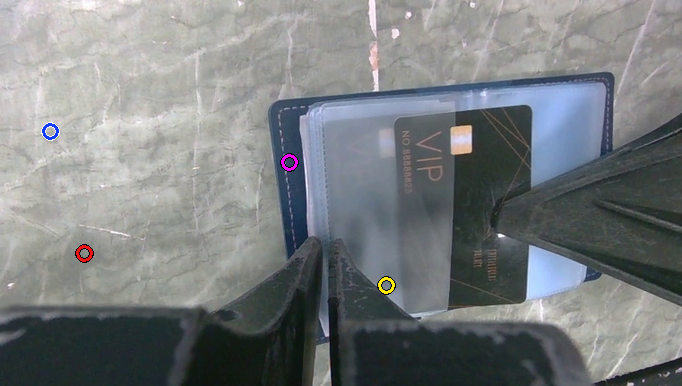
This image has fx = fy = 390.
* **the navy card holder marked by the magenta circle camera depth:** 14.7cm
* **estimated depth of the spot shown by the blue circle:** 12.8cm
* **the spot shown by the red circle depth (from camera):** 13.8cm
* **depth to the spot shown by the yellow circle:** 16.1cm
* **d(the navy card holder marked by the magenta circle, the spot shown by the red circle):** 8.1cm
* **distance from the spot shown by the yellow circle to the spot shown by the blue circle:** 13.5cm
